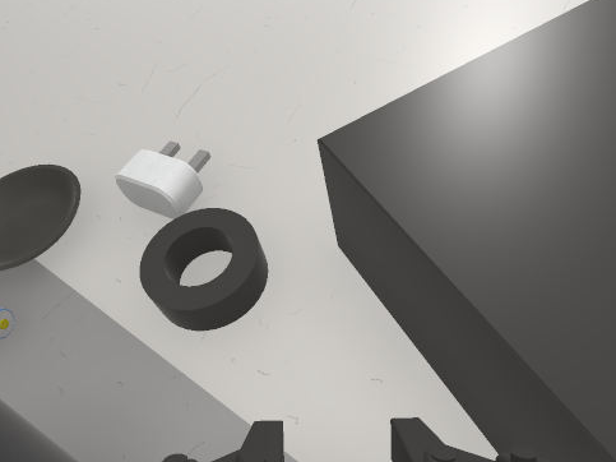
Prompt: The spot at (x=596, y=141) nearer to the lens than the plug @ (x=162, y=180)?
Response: yep

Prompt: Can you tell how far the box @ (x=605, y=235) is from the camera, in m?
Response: The depth is 0.136 m.

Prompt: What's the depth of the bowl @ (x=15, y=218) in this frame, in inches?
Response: It's roughly 10.8 in from the lens.

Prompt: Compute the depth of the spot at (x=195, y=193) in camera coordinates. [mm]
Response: Close to 256 mm.

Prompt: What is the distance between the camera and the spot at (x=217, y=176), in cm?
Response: The spot at (x=217, y=176) sits about 27.4 cm away.

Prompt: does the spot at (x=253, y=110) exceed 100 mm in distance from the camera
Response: yep

